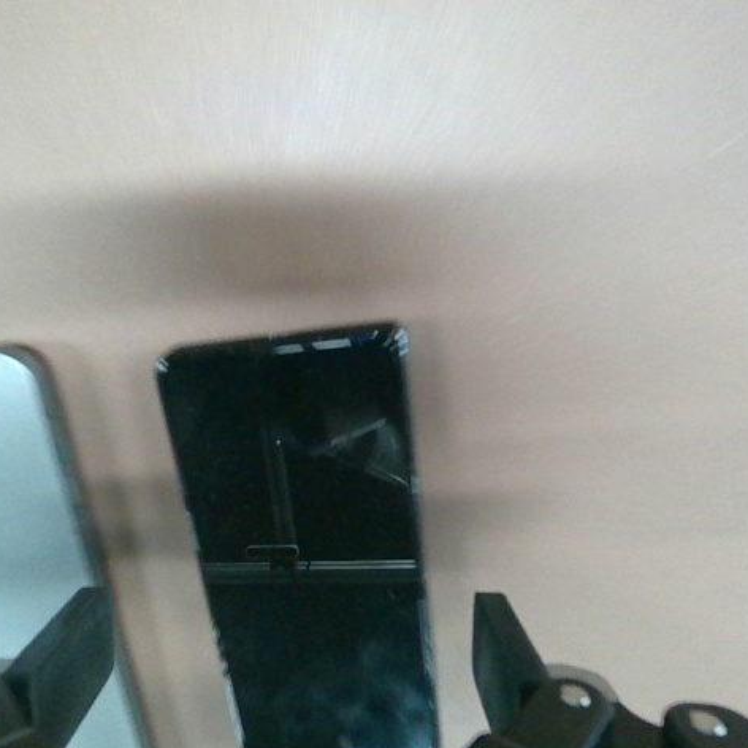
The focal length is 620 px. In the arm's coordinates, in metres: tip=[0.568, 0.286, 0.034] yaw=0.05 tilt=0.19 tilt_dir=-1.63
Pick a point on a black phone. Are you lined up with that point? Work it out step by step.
Black phone: at (292, 439)
Where the gripper would land: (304, 565)
Offset right in the image: about -0.002 m
Offset up in the image: about 0.041 m
Image right, in the arm's axes = (cos(yaw), sin(yaw)) = (cos(0.05), sin(0.05)) = (0.999, 0.050)
Image up, in the arm's axes = (-sin(yaw), cos(yaw)) = (-0.050, 0.999)
Move = offset right * image right + offset up * image up = -0.002 * (0.999, 0.050) + 0.041 * (-0.050, 0.999) = (-0.004, 0.041) m
New position = tip + move = (0.568, 0.286) + (-0.004, 0.041) = (0.564, 0.327) m
Distance to move = sqrt((-0.004)^2 + 0.041^2) = 0.041 m
Lined up (within 0.02 m)? 0.041 >= 0.02, so no
